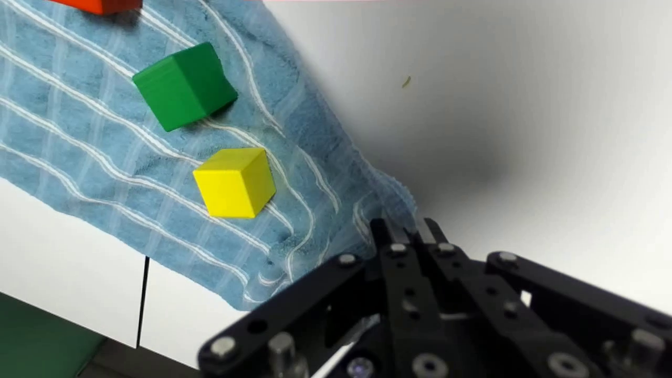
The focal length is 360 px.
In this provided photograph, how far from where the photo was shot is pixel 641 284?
35.1 cm

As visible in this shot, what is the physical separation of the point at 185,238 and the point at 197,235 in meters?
0.02

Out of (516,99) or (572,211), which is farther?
(572,211)

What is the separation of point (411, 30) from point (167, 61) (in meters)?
0.19

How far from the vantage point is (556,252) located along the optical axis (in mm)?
350

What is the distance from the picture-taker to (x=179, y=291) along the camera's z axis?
0.49 meters

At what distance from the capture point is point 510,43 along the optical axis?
26.7 centimetres

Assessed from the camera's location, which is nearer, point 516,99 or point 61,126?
point 516,99

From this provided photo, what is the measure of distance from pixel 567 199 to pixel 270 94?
279mm

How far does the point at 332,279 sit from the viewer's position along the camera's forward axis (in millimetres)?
110

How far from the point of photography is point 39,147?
15.88 inches

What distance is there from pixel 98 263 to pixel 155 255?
104 millimetres

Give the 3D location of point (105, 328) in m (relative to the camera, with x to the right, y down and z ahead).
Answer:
(-0.360, 0.224, 0.574)

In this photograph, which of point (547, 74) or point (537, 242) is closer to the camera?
point (547, 74)

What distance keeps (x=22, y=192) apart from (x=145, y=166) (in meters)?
0.20

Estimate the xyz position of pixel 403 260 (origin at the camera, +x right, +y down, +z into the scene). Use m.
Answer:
(0.024, 0.023, 0.115)

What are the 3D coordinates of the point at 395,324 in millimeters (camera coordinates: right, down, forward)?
(15, 32, 84)

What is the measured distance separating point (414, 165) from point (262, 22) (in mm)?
178

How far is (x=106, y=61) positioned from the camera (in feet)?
1.09

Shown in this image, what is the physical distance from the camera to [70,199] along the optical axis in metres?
0.42

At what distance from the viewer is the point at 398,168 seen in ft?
1.10

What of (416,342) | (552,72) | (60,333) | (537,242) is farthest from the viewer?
(60,333)

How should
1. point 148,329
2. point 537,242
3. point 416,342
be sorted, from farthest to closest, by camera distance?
point 148,329 > point 537,242 > point 416,342
